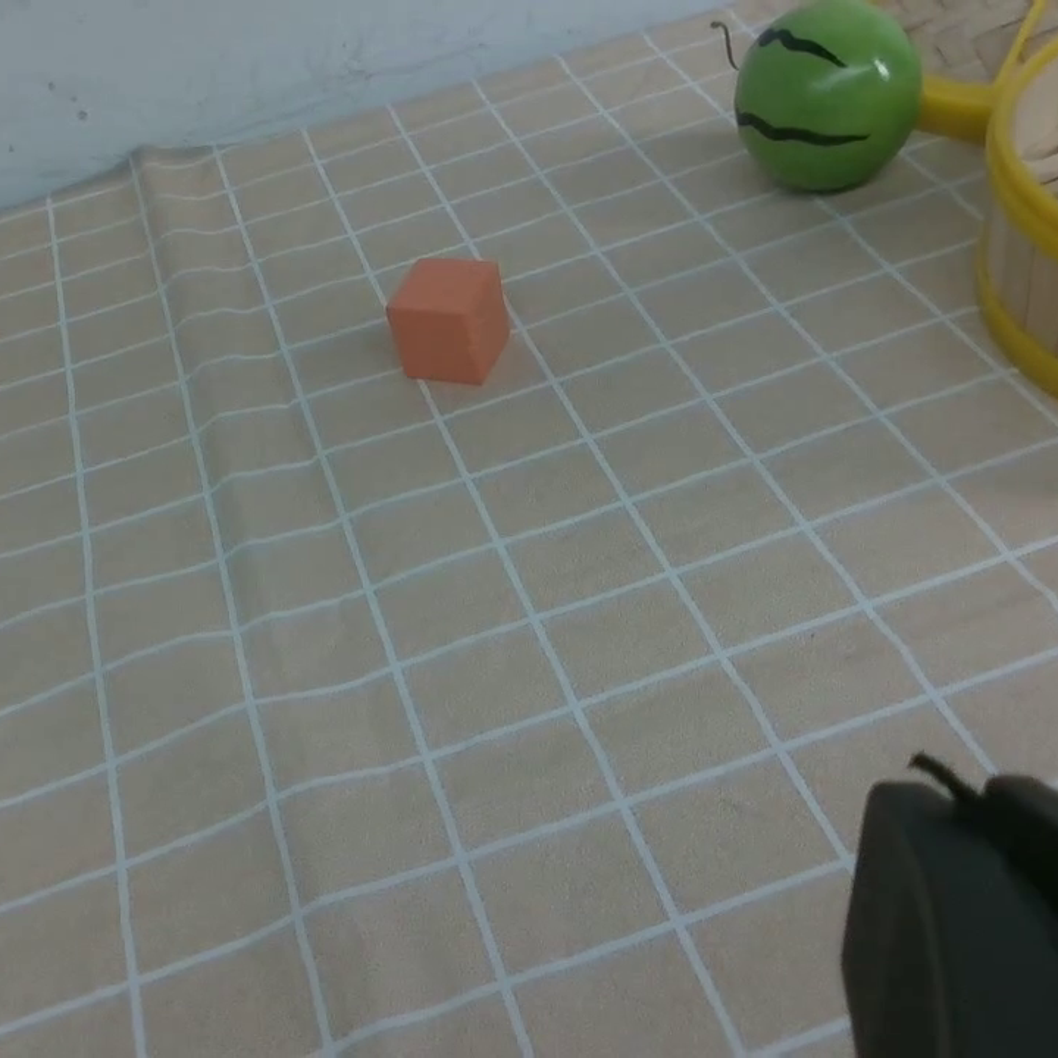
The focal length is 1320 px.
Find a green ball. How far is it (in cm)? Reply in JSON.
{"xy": [832, 60], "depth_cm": 53.2}
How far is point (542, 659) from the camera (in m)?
0.42
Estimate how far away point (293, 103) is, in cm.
73.3
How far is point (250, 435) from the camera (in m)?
0.53
